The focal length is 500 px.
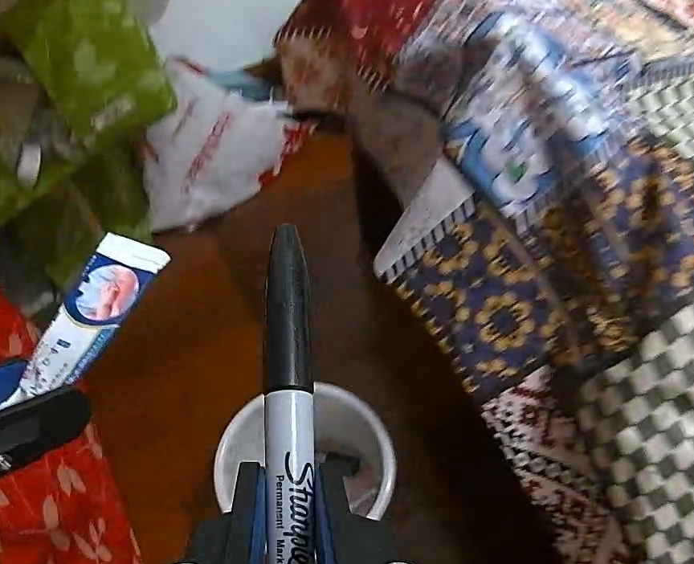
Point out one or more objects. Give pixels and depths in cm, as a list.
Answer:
- black-capped grey marker (291, 470): 10.5 cm

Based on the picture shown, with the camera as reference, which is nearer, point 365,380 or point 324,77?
point 324,77

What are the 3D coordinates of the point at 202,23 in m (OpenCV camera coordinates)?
(-0.291, -0.577, 0.949)

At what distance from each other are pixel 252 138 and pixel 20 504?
699 millimetres

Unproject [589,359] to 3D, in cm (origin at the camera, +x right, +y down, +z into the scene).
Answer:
(16.6, 4.6, 30.6)

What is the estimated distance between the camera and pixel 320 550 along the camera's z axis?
0.084 metres

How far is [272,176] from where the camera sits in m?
0.959

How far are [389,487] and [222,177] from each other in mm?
638

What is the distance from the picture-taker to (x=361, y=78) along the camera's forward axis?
45.2 cm

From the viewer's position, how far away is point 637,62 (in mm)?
326

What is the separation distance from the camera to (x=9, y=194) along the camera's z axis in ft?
1.758

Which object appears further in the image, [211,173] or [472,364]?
[211,173]

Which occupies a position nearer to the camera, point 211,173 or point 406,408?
point 406,408

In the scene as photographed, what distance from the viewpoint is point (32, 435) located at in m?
0.113

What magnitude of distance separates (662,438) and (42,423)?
325 mm

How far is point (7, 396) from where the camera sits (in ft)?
0.457

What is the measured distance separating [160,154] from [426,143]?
1.931ft

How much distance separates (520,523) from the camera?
0.581m
